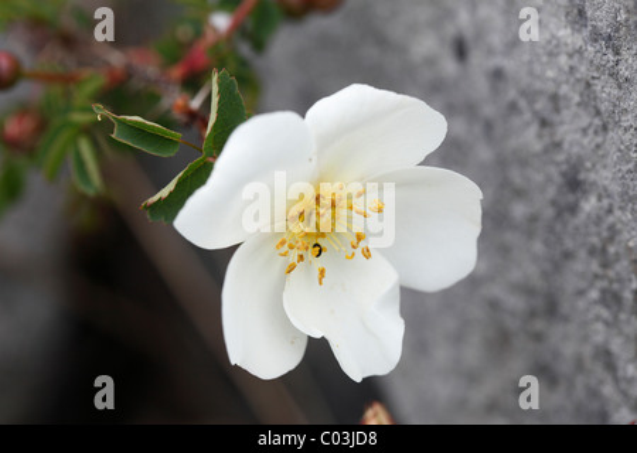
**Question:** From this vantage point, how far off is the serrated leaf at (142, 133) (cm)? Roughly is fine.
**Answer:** Looks like 14 centimeters.

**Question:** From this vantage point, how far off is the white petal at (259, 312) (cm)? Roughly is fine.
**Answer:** Looks like 14 centimeters.

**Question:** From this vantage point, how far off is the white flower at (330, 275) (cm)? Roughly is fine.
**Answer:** Looks like 15 centimeters.

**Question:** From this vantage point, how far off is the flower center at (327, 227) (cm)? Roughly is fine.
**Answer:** Looks like 15 centimeters.

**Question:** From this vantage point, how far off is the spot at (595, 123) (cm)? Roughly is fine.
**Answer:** Looks like 15 centimeters.

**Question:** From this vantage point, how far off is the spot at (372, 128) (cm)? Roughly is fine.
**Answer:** Looks like 14 centimeters.

